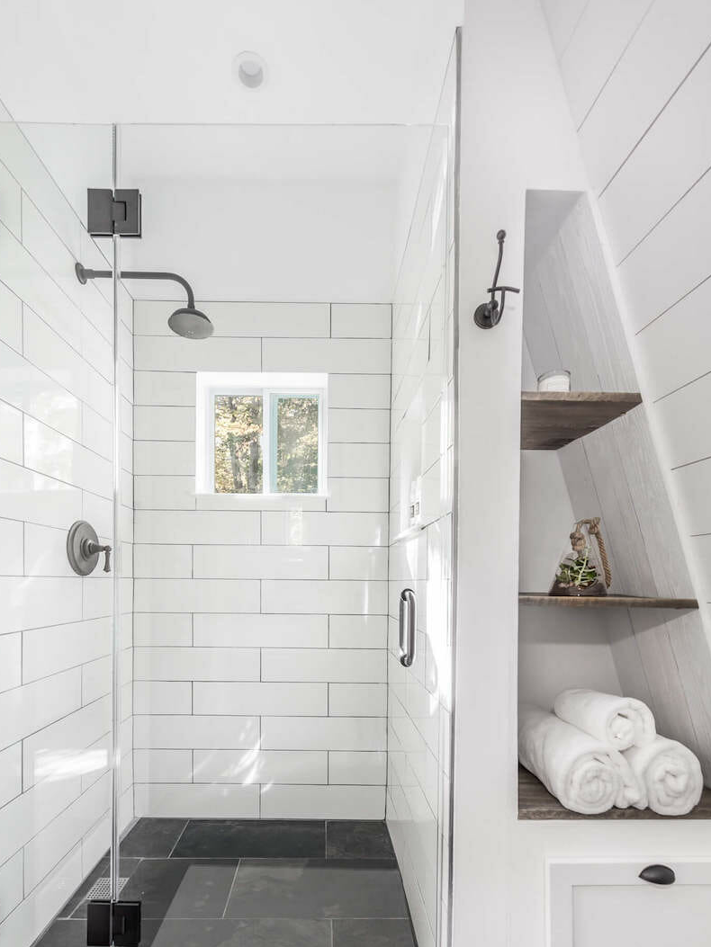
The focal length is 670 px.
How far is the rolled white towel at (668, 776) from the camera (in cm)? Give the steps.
Edge pixels: (655, 737), (687, 815)
Physical size ≈ 18.2 cm
Size in pixels = √((687 - 655)² + (815 - 737)²) = 84 px
Depth = focal length × physical size / size in pixels = 670 × 18.2 / 84 = 145.2 cm
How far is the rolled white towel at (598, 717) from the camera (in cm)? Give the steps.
Edge pixels: (564, 691), (654, 740)
Physical size ≈ 22.4 cm
Size in pixels = √((654 - 564)² + (740 - 691)²) = 102 px
Depth = focal length × physical size / size in pixels = 670 × 22.4 / 102 = 147.1 cm
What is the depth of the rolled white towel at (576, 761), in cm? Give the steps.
Edge pixels: (518, 729), (622, 794)
Physical size ≈ 26.4 cm
Size in pixels = √((622 - 518)² + (794 - 729)²) = 123 px
Depth = focal length × physical size / size in pixels = 670 × 26.4 / 123 = 143.8 cm
